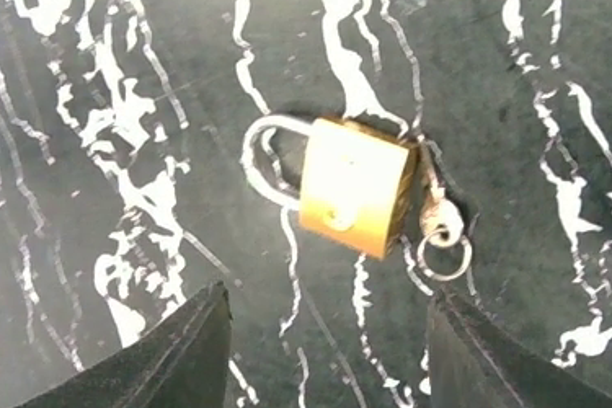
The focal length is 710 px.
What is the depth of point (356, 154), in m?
0.208
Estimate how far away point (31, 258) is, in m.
0.328
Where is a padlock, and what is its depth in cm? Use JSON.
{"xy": [351, 204], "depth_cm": 21.3}
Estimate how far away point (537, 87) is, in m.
0.185
